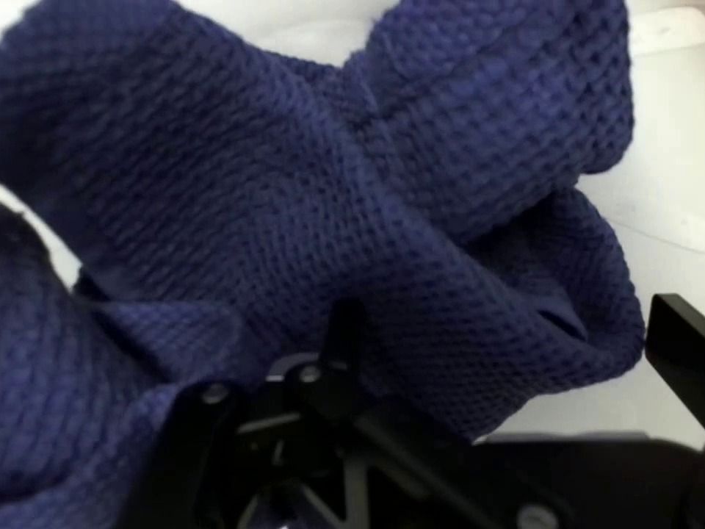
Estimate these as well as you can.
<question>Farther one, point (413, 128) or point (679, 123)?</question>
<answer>Point (679, 123)</answer>
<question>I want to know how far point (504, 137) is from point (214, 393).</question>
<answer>About 85 mm</answer>
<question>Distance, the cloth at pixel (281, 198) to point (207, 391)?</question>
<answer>About 54 mm</answer>
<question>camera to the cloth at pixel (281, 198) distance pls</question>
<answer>About 142 mm</answer>
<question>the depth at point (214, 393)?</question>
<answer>About 110 mm</answer>
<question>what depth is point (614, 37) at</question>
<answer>About 113 mm</answer>
